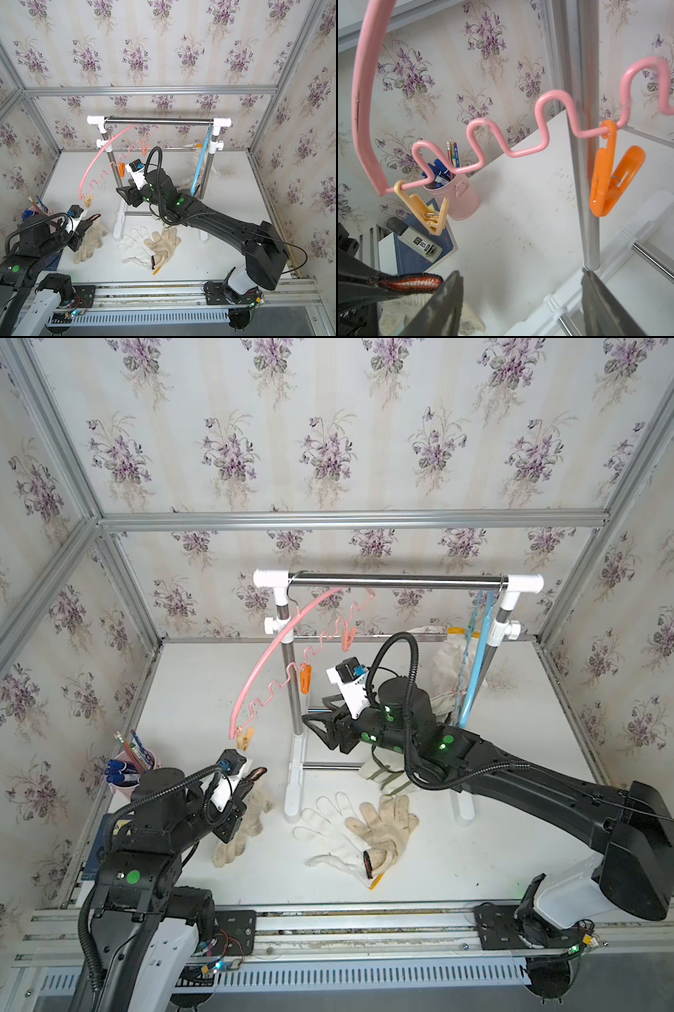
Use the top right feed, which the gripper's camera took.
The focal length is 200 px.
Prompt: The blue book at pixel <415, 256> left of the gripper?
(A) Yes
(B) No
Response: A

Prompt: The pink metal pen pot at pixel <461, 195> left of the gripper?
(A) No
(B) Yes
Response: B

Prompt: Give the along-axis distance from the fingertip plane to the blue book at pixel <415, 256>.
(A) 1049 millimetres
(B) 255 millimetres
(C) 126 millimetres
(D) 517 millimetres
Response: B

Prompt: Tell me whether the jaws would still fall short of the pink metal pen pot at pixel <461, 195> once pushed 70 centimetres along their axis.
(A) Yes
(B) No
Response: B

